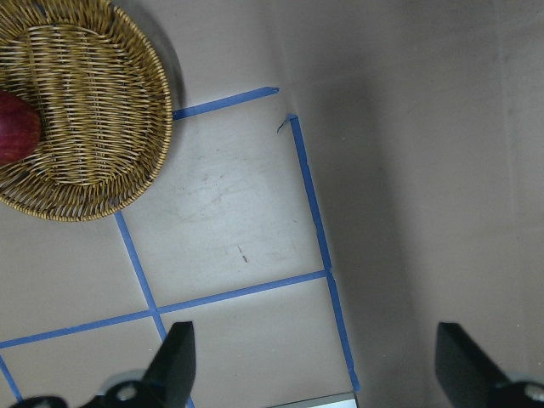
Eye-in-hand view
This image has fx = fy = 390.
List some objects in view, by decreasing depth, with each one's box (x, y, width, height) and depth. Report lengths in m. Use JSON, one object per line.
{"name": "blue tape", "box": [0, 355, 23, 47], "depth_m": 0.541}
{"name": "blue tape", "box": [0, 310, 152, 39], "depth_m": 0.520}
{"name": "blue tape", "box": [159, 270, 168, 44], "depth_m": 0.507}
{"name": "blue tape", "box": [115, 211, 52, 129], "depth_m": 0.484}
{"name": "blue tape", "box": [173, 87, 107, 34], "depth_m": 0.448}
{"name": "brown wicker basket", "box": [0, 0, 173, 221], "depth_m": 0.436}
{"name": "red apple", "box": [0, 90, 41, 76], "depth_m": 0.400}

